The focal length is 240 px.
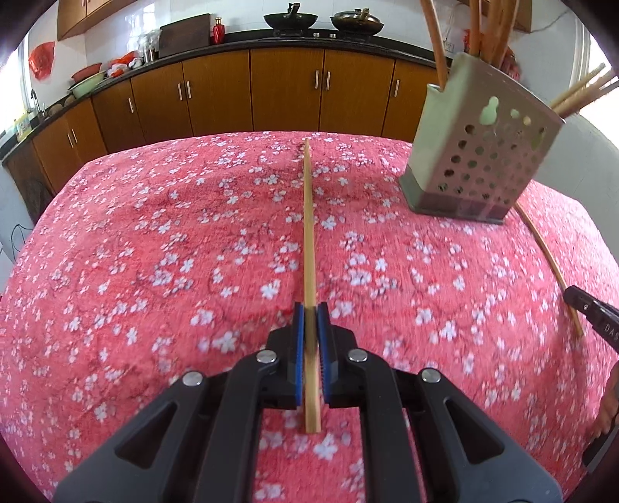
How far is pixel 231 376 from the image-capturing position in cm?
6.6

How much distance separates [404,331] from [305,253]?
77mm

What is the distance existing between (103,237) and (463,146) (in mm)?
311

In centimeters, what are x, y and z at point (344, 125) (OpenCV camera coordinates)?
(21.4, -74.2, 123.1)

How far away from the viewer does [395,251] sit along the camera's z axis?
16.3 cm

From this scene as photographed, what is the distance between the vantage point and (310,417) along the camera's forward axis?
0.093 meters

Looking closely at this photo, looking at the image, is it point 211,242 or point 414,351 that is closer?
point 414,351

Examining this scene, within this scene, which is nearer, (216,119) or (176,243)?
(176,243)

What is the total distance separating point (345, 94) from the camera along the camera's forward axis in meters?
1.080

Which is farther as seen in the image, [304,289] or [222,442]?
[304,289]

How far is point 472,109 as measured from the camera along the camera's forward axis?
11.2 cm

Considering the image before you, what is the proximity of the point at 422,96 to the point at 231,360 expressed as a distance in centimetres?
151.6

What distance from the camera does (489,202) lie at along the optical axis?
7.08 inches

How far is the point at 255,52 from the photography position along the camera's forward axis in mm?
864

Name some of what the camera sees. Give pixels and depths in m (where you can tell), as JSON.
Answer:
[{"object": "red flowered cloth", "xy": [154, 252], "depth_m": 0.151}, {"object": "grey perforated utensil holder", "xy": [483, 154], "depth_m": 0.141}, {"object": "bamboo chopstick", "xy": [308, 231], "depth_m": 0.162}, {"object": "loose chopstick", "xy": [553, 262]}]

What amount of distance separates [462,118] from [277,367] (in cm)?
18.4

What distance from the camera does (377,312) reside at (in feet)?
0.437

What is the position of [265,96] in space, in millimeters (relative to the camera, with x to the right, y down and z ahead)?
(-230, -847, 1075)
